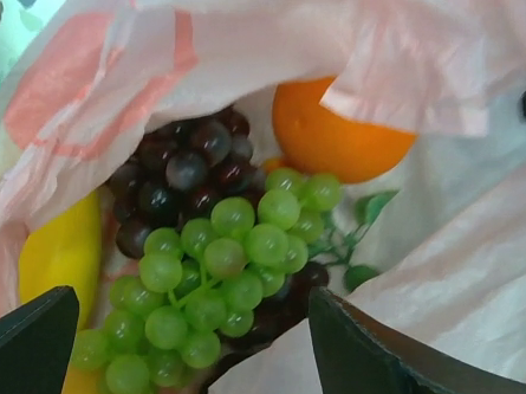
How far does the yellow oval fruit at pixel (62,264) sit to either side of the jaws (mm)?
left 66 millimetres

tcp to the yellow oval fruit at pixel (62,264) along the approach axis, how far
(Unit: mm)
51 millimetres

